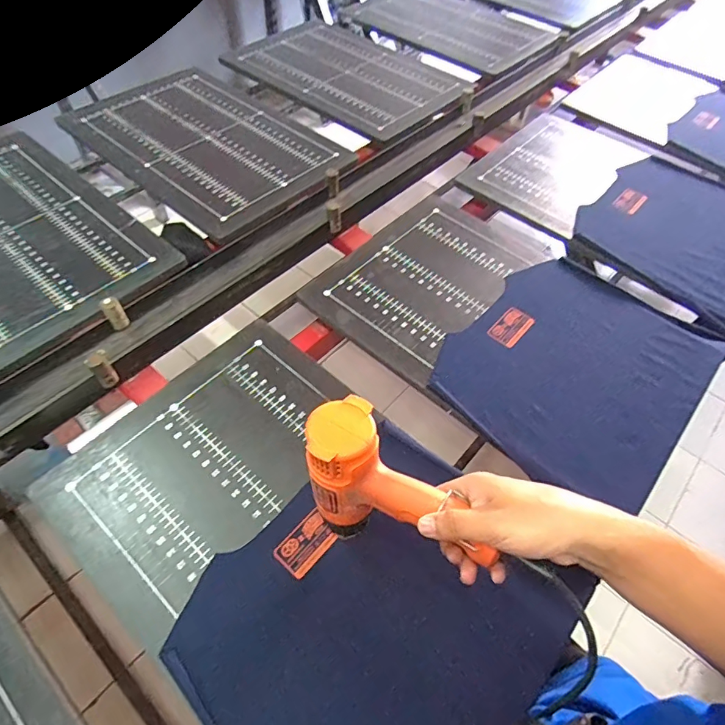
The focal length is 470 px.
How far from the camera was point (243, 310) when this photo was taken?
2.002 meters

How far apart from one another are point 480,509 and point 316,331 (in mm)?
532

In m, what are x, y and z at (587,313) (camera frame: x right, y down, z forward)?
(0.391, -0.085, 0.829)

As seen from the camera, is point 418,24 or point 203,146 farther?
point 418,24

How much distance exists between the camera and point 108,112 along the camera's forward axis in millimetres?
1143

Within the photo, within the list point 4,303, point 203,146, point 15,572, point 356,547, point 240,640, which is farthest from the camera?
point 15,572

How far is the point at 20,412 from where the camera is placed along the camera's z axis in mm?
639

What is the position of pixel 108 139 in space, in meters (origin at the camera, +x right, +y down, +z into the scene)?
(-0.579, -0.507, 1.062)

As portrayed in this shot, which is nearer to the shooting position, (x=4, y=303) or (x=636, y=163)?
(x=4, y=303)

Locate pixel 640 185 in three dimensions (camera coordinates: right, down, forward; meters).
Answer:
(0.623, -0.395, 1.081)

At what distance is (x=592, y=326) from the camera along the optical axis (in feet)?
2.668

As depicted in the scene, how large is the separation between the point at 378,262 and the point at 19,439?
62.7cm

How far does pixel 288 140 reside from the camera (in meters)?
1.122

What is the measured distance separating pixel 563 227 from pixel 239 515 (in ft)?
2.767

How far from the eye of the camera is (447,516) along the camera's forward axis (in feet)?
1.164

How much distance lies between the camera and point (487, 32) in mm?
1610

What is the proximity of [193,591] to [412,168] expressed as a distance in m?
1.048

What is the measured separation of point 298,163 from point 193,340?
0.987 m

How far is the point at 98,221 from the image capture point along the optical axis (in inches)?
35.34

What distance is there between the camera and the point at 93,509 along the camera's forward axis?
1.876 feet

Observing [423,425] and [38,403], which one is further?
[423,425]

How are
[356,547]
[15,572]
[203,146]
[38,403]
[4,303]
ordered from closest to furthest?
[356,547], [38,403], [4,303], [203,146], [15,572]

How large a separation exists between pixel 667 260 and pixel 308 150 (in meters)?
0.792
